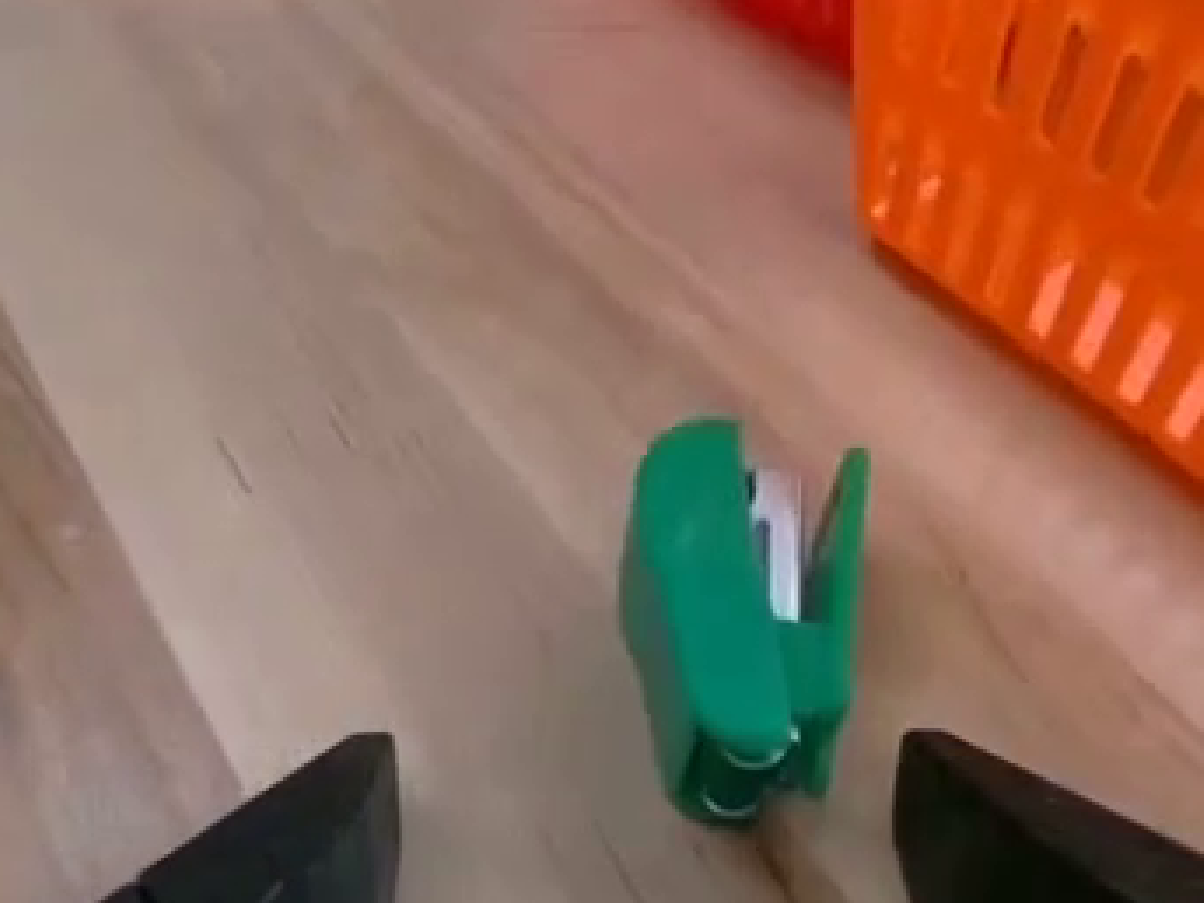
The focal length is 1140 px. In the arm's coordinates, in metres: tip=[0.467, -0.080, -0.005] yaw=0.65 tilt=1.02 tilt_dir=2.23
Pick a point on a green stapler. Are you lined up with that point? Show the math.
Green stapler: pixel (743, 617)
Where the gripper would land if lowered vertically: (664, 775)
Offset right in the picture ≈ 0.007 m
Offset up in the picture ≈ 0.011 m
Picture right, in the arm's axes = (cos(yaw), sin(yaw)) = (cos(0.65), sin(0.65)) = (0.796, 0.605)
Picture up, in the arm's axes = (-sin(yaw), cos(yaw)) = (-0.605, 0.796)
Move = offset right · picture right + offset up · picture up = 0.007 · (0.796, 0.605) + 0.011 · (-0.605, 0.796) = (-0.001, 0.013) m
Target = tip + move = (0.467, -0.080) + (-0.001, 0.013) = (0.466, -0.067) m
Length of the move = √((-0.001)² + 0.013²) = 0.013 m
Lined up (within 0.02 m)? 0.013 < 0.02, so yes
